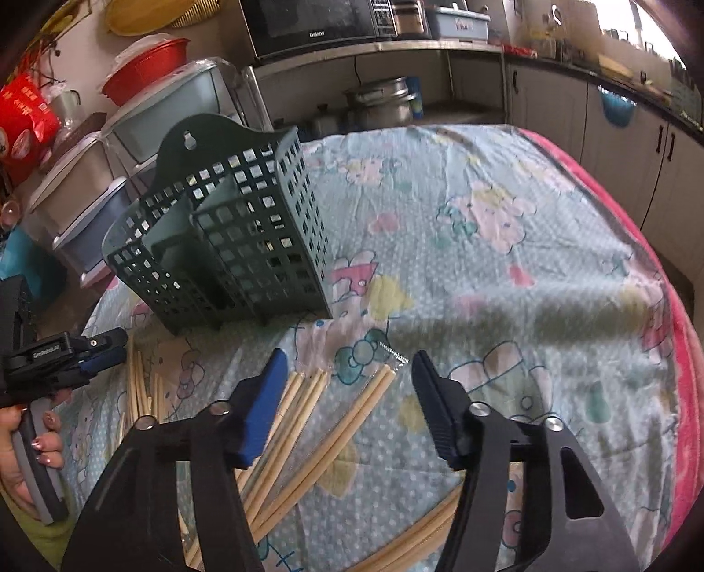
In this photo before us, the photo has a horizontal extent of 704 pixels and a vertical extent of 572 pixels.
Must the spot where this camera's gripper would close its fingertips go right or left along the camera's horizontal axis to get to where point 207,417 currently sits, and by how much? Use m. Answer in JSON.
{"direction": "left", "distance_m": 0.044}

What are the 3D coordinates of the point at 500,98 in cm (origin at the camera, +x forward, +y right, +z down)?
(93.2, 75.1, -94.6)

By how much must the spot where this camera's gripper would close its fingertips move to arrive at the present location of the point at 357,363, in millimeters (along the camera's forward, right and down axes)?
(37, 4, 10)

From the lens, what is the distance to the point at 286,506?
113mm

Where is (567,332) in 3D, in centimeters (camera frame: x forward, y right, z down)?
(13.7, 14.7, 2.9)

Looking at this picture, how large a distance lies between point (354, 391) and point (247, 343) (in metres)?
0.094

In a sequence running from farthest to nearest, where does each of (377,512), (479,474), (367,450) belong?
(367,450) > (377,512) > (479,474)

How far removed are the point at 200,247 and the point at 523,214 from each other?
286mm

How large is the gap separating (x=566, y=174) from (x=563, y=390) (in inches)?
12.67

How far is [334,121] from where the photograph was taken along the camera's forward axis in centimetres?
85.4

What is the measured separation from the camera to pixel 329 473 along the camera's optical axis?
0.125 meters

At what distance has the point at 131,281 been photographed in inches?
6.89

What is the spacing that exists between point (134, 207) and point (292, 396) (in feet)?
0.723

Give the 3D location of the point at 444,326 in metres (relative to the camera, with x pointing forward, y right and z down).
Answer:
(0.162, 0.060, 0.023)

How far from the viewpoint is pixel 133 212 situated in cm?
18.4

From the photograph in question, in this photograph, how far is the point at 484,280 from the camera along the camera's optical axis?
0.187 meters

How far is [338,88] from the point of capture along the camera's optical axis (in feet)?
2.972

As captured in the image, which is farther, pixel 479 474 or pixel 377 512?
pixel 377 512

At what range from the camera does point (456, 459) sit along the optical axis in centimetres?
6.0

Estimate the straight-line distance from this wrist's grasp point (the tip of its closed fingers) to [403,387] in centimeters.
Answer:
4.4

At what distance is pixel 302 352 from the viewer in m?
0.179

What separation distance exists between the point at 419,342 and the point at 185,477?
19.1 centimetres

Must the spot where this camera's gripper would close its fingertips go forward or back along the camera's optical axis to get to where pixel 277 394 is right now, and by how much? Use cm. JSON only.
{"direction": "back", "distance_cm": 3.2}

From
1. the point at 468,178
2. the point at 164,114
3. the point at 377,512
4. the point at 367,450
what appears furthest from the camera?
the point at 164,114

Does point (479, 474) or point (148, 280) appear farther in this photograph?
point (148, 280)

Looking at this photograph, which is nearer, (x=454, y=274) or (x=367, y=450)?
(x=367, y=450)

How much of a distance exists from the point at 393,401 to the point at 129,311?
342 mm
